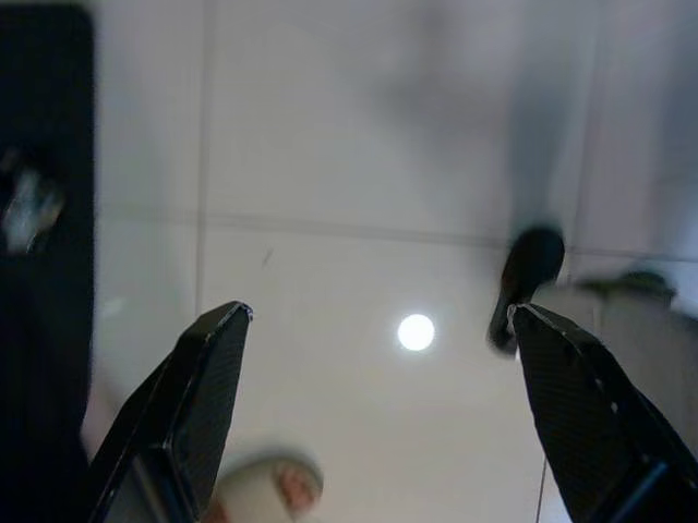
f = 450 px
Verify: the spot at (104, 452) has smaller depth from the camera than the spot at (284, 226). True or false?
true
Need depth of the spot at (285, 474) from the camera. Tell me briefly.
About 684 mm.
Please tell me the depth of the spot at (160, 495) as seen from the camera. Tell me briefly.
Somewhere near 69 mm.
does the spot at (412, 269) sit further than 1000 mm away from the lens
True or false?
false
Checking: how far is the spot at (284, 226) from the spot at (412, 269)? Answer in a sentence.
That's roughly 198 mm.
